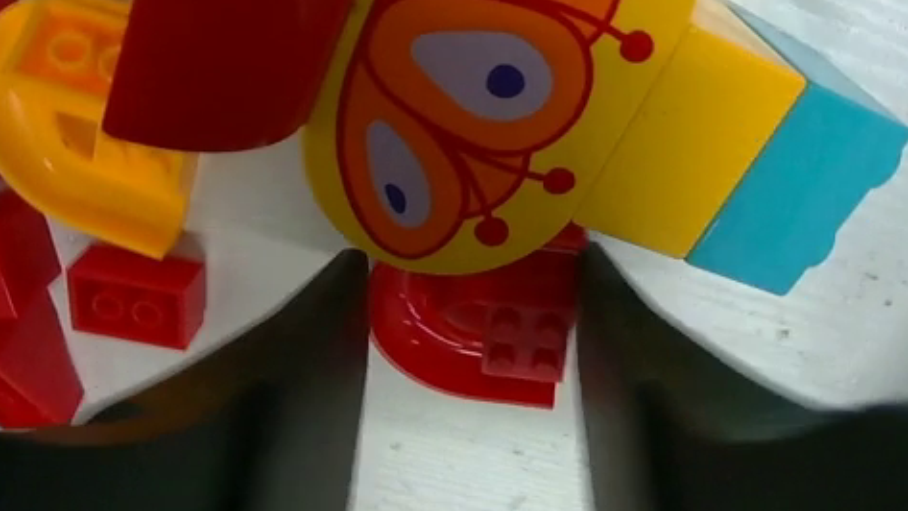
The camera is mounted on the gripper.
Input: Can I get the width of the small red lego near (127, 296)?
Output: approximately 18 millimeters
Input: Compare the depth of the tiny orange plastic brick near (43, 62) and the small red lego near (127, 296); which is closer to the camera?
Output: the tiny orange plastic brick
